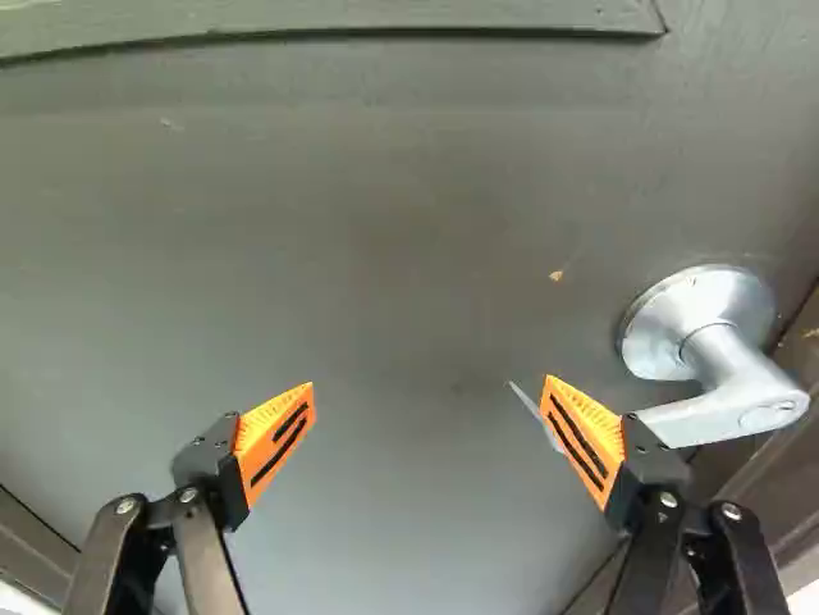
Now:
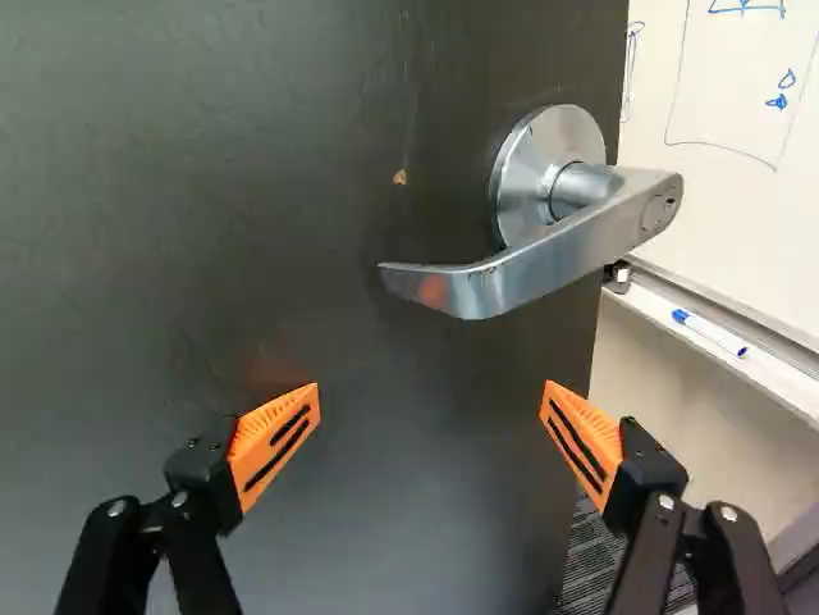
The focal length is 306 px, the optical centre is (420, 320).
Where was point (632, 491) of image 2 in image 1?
on the gripper
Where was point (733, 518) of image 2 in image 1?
on the gripper
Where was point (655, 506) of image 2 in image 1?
on the gripper
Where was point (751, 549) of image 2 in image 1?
on the gripper
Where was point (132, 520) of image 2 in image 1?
on the gripper
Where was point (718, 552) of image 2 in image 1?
on the gripper
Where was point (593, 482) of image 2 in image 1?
on the gripper
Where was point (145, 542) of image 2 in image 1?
on the gripper
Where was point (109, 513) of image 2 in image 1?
on the gripper
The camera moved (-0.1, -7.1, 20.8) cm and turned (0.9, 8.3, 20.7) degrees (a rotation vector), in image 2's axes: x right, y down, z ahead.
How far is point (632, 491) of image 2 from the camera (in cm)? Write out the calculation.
In image 1: it moves with the camera, so can't triangulate
Estimated depth ≈ 11.0 cm
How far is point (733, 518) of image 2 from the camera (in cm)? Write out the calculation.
In image 1: it moves with the camera, so can't triangulate
Estimated depth ≈ 9.5 cm
